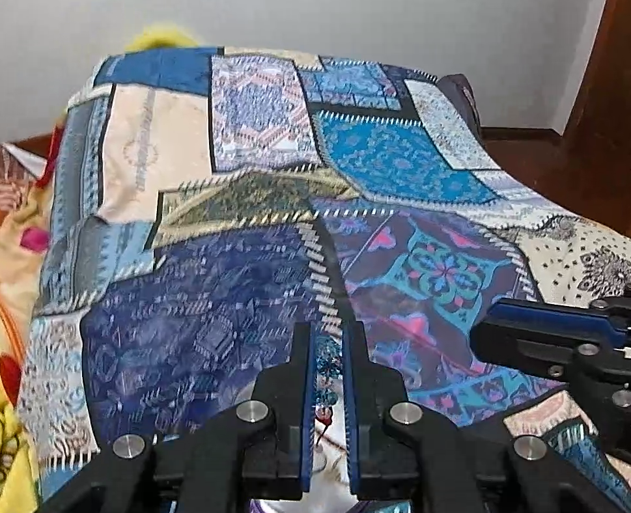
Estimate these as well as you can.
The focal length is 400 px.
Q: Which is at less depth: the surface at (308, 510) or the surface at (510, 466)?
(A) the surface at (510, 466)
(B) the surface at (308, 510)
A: A
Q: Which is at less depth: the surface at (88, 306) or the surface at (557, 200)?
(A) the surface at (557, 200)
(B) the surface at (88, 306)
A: B
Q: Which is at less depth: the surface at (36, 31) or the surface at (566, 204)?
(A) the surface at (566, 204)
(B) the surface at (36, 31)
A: B
